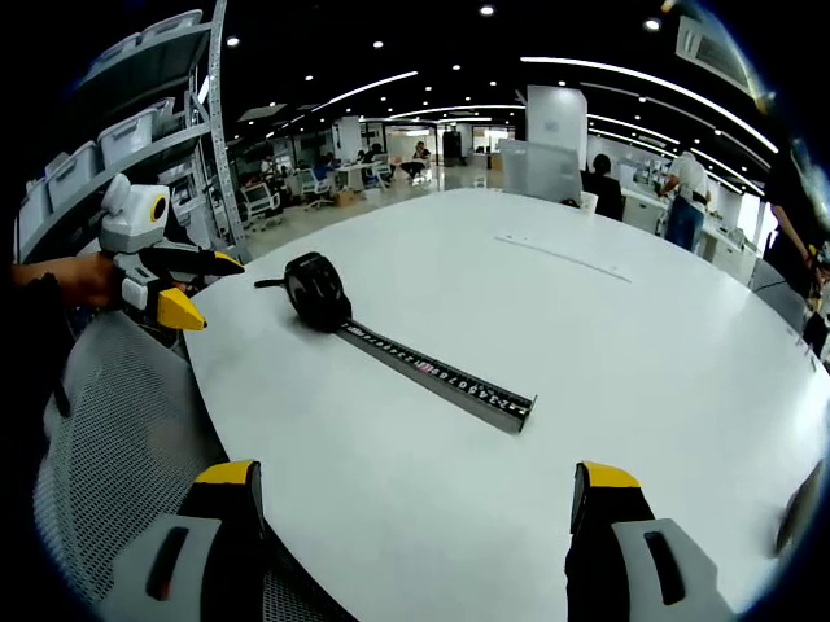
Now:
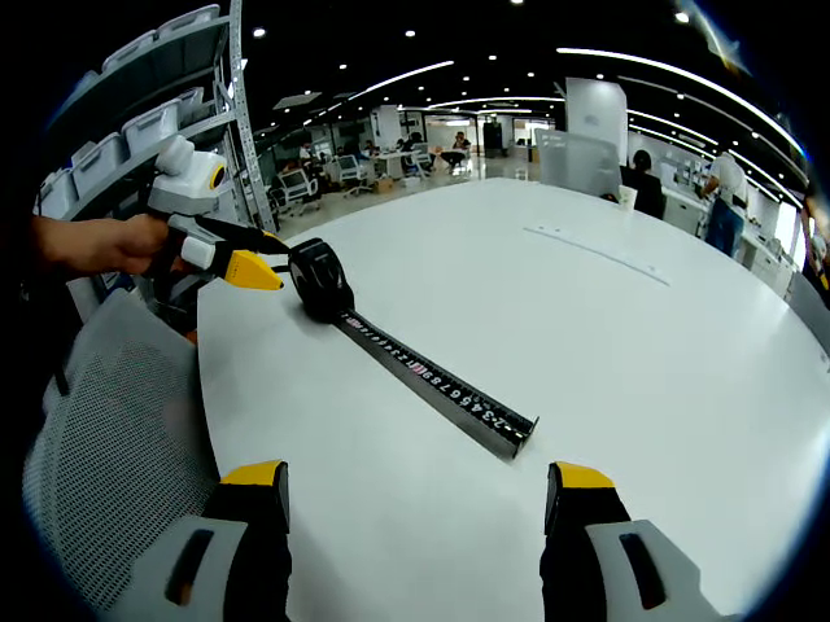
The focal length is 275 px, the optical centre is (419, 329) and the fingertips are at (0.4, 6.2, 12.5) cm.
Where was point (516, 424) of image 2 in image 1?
[519, 404]
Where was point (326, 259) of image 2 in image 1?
[327, 272]
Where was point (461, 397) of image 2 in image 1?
[467, 387]
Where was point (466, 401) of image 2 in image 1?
[472, 389]
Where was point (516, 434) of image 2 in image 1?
[520, 412]
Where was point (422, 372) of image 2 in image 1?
[429, 370]
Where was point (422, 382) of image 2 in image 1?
[430, 378]
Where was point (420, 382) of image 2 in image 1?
[429, 378]
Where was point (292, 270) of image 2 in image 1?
[290, 283]
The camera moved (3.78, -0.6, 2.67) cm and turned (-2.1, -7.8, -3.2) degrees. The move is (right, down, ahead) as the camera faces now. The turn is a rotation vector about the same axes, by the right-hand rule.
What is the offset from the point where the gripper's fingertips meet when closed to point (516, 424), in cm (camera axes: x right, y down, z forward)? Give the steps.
Match in image 1: (519, 404)
Lens distortion: small
With the camera's turn undone = (519, 404) rotated by (2.1, 7.8, 3.2) degrees = (558, 404)
Disparity in x = 558 − 516 = 42 px
Pixels from centre = 558 − 419 = 139 px
Depth = (focal length × move right − pixels from centre × move ahead) ÷ disparity = (275 × 3.78 − 139 × 2.67) ÷ 42 = (1039.5 − 371.13) ÷ 42 = 668.37 ÷ 42 = 15.9 cm
Right of the camera ≈ 6.1 cm
Down from the camera ≈ 6.0 cm
Offset = (right, down, depth) − fingertips = (6.1, 6.0, 15.9) − (0.4, 6.2, 12.5) = (5.7, -0.2, 3.4) cm
Between the fingers? no
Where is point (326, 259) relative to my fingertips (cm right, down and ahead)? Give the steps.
Match in image 1: (327, 272)
Lens distortion: small
With the camera's turn undone = (327, 272) rotated by (2.1, 7.8, 3.2) degrees = (370, 260)
Disparity in x = 370 − 326 = 44 px
Pixels from centre = 370 − 419 = -49 px
Depth = (focal length × move right − pixels from centre × move ahead) ÷ disparity = (275 × 3.78 − (-49) × 2.67) ÷ 44 = (1039.5 − (-130.83)) ÷ 44 = 1170.33 ÷ 44 = 26.6 cm
Right of the camera ≈ -9.7 cm
Down from the camera ≈ -7.2 cm
Offset = (right, down, depth) − fingertips = (-9.7, -7.2, 26.6) − (0.4, 6.2, 12.5) = (-10.1, -13.4, 14.1) cm
Between the fingers? no
